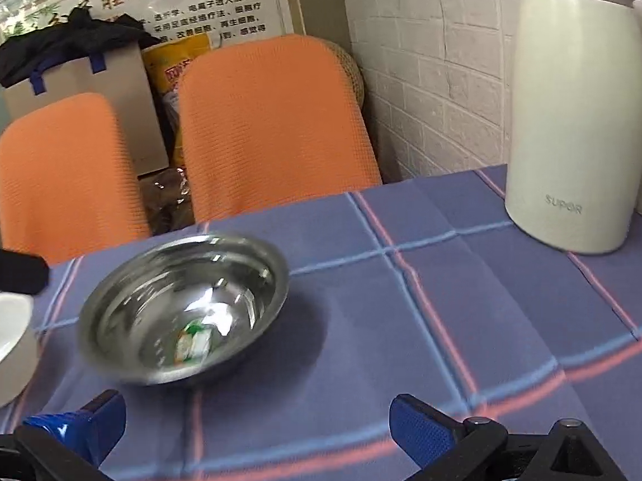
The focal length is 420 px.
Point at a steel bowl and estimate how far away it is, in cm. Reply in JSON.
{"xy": [186, 305], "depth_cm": 29.8}
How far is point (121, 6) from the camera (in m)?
0.962
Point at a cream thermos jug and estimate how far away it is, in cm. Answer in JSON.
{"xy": [581, 106], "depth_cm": 21.5}
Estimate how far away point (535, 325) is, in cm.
23.3
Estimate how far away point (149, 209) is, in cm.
101.6
